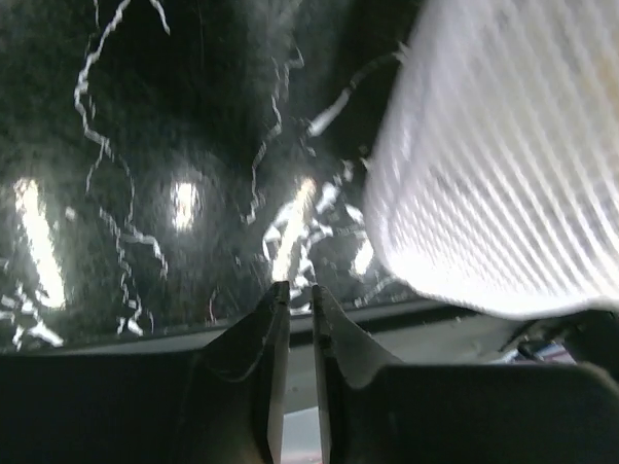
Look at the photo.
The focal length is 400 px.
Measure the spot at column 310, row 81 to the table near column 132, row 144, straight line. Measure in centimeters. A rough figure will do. 6
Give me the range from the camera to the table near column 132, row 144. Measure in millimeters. 121
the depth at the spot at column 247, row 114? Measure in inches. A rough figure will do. 5
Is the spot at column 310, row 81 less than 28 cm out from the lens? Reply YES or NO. YES
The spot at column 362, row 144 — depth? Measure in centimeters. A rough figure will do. 15
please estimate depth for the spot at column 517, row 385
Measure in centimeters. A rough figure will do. 3
